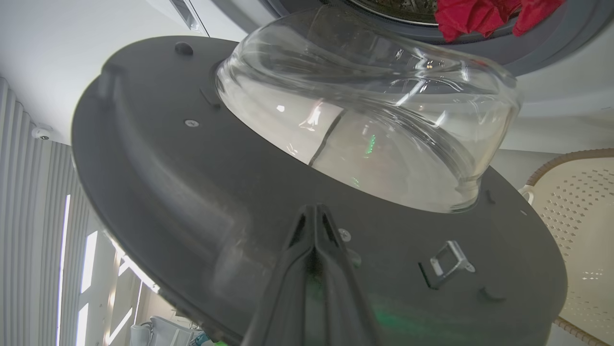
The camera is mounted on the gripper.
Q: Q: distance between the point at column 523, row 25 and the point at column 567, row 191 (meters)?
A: About 0.260 metres.
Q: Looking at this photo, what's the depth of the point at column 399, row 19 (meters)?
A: About 0.347 metres.
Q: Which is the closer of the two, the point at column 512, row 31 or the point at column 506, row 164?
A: The point at column 512, row 31.
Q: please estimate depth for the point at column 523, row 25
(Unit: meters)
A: About 0.260 metres.
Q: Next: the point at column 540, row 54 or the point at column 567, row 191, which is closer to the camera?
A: The point at column 540, row 54.
